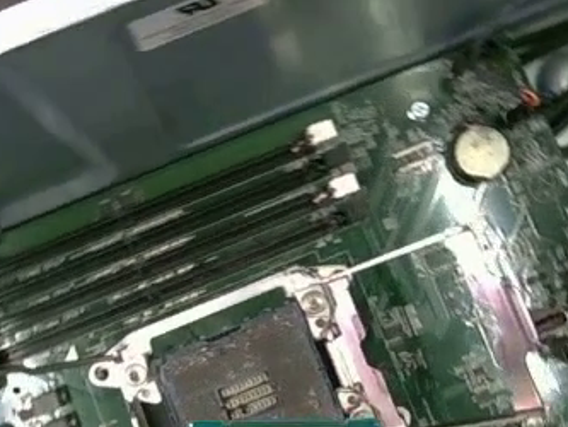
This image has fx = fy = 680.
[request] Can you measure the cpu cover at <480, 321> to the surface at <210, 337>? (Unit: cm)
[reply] Just about 9.9 centimeters.
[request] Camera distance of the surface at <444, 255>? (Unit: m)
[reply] 0.255 meters from the camera.
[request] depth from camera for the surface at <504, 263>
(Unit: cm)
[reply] Estimated at 25.6 centimeters.
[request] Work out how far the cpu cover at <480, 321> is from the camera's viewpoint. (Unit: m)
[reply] Close to 0.252 meters.
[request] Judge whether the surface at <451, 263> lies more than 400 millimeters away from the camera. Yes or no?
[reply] no
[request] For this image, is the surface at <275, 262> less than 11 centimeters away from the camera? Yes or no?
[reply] no
